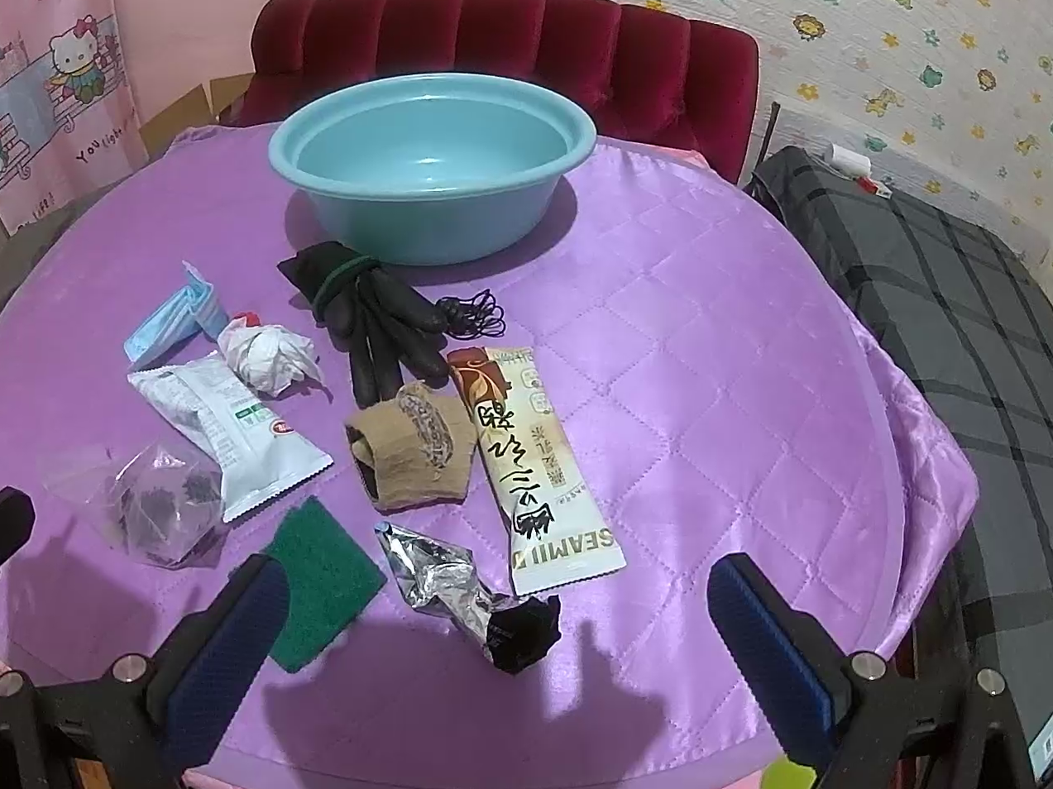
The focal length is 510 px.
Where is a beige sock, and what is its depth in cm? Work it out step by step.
Position in the image: (413, 443)
Edge pixels: (395, 397), (436, 500)
Apparent size = sqrt((436 - 395)^2 + (500 - 397)^2) = 111 px
Physical size ≈ 5.6 cm
Depth = focal length * physical size / apparent size = 510 * 5.6 / 111 = 25.7 cm
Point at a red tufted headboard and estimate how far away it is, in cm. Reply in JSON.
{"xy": [657, 78], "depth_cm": 93.1}
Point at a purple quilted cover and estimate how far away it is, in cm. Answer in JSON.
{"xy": [716, 387], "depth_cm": 32.2}
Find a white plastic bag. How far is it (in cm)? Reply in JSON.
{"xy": [261, 458], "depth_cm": 25.7}
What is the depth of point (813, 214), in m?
0.964
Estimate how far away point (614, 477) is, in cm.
28.1
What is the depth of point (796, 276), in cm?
40.4
